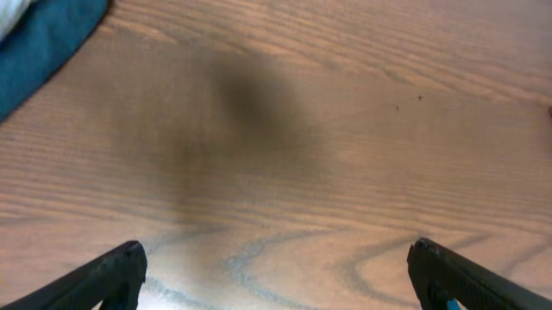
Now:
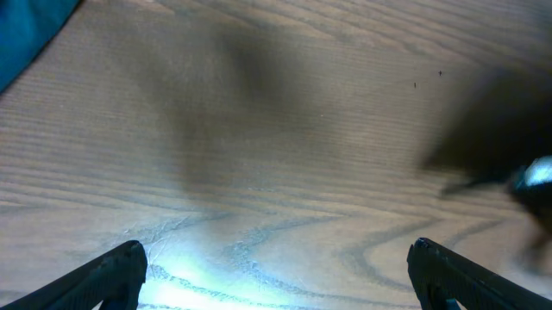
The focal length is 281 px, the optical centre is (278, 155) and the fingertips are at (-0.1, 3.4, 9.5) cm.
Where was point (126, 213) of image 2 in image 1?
[124, 225]
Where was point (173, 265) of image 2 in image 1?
[168, 278]
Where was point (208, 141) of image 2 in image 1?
[205, 158]
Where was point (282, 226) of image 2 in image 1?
[275, 239]
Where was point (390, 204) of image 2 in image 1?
[379, 218]
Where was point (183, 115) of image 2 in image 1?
[182, 133]
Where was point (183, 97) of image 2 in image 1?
[183, 117]
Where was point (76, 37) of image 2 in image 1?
[87, 61]
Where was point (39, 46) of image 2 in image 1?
[53, 68]
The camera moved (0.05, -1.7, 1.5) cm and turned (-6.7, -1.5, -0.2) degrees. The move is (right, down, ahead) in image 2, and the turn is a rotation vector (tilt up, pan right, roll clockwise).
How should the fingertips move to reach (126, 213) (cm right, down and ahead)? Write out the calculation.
Same point in image 1: (124, 225)
Lens distortion: small
With the camera's turn undone = (124, 225) rotated by (6.7, 1.5, 0.2) degrees = (136, 190)
Parallax in y = 190 - 213 = -23 px
Pixels from centre = 190 - 155 = 35 px
Depth = (focal length * move down - pixels from centre * move ahead) / parallax = (281 * (-1.7) - 35 * 1.5) / (-23) = (-477.7 - 52.5) / (-23) = -530.2 / (-23) = 23.1 cm
Right of the camera ~ -12.7 cm
Down from the camera ~ 4.7 cm
From the fingertips = (right, down, depth) - fingertips = (-12.7, 4.7, 23.1) - (-0.1, 3.4, 9.5) = (-12.6, 1.3, 13.6) cm
Would the fingertips close on that exact spot? no
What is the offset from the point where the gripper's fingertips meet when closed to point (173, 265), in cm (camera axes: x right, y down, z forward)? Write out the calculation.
Same point in image 1: (168, 278)
Lens distortion: small
With the camera's turn undone = (168, 278) rotated by (6.7, 1.5, 0.2) degrees = (180, 239)
Parallax in y = 239 - 265 = -26 px
Pixels from centre = 239 - 155 = 84 px
Depth = (focal length * move down - pixels from centre * move ahead) / parallax = (281 * (-1.7) - 84 * 1.5) / (-26) = (-477.7 - 126) / (-26) = -603.7 / (-26) = 23.2 cm
Right of the camera = (x - centre x) * depth / focal length = (173 - 278) * 23.2 / 281 = -8.7 cm
Down from the camera = (y - centre y) * depth / focal length = (265 - 155) * 23.2 / 281 = 9.1 cm
From the fingertips = (right, down, depth) - fingertips = (-8.7, 9.1, 23.2) - (-0.1, 3.4, 9.5) = (-8.6, 5.7, 13.7) cm
Would the fingertips close on that exact spot? no
